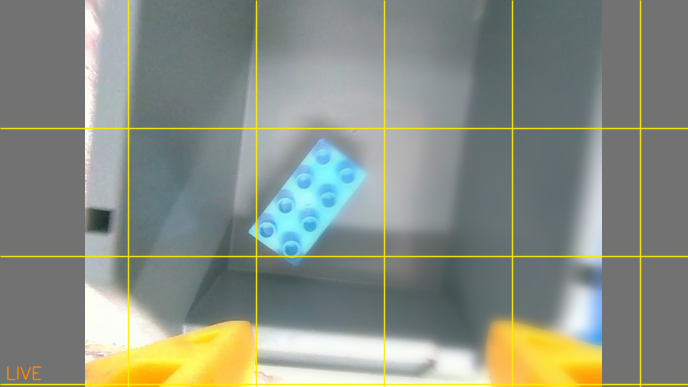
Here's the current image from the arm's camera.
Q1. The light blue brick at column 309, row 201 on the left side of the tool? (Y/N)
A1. Y.

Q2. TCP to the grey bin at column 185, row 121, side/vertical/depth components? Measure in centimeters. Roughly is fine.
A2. Left by 7 centimeters, up by 4 centimeters and forward by 7 centimeters.

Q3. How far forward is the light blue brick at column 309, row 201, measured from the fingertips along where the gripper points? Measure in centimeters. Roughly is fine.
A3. About 11 centimeters.

